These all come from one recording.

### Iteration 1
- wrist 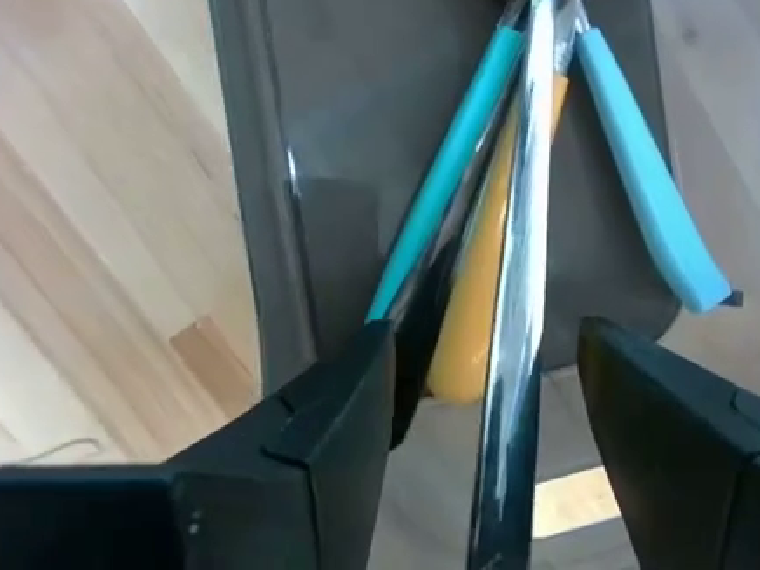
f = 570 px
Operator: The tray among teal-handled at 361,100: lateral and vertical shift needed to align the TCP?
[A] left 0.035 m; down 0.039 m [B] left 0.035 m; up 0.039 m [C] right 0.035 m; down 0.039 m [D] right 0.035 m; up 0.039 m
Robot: [B]

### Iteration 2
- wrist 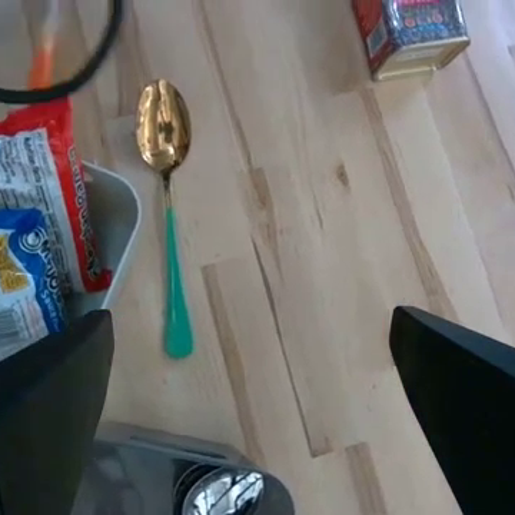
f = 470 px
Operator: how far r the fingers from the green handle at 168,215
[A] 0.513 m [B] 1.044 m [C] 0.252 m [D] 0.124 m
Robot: [C]

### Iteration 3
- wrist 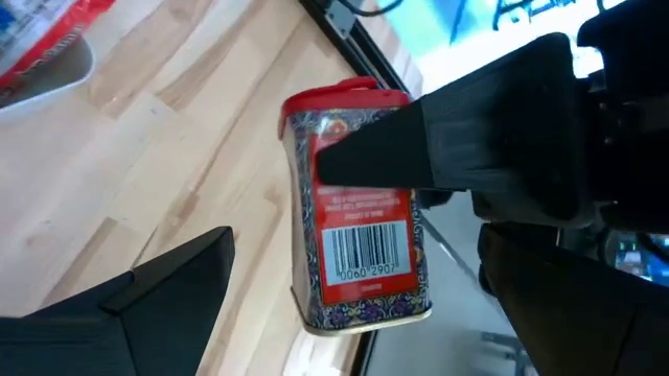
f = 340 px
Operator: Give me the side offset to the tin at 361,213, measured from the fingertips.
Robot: Left 0.001 m

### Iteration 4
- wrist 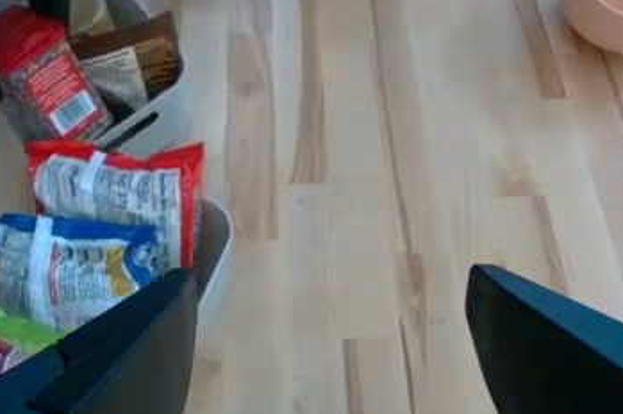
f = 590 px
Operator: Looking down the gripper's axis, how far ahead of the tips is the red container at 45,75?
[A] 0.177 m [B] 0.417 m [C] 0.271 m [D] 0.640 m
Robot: [C]
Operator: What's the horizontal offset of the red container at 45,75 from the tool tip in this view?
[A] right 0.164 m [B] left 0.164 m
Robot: [B]
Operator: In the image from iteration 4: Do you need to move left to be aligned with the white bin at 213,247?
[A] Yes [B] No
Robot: [A]
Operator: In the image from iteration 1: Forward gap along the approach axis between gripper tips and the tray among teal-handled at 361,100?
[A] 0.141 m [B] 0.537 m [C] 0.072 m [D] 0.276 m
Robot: [C]
